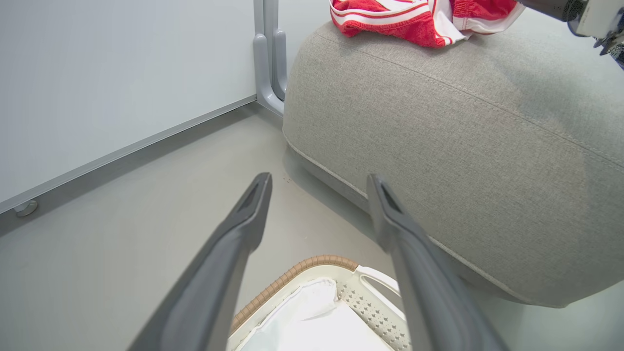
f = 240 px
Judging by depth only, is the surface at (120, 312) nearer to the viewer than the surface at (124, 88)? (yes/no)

Yes

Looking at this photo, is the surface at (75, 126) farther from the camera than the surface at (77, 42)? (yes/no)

Yes

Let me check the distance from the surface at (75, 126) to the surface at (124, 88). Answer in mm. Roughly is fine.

~111 millimeters

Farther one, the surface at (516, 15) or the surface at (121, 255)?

The surface at (121, 255)

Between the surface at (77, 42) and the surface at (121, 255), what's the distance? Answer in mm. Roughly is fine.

~372 millimeters

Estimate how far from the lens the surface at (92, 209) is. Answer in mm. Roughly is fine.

~483 millimeters

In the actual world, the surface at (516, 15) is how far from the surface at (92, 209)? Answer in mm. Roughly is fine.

~801 millimeters

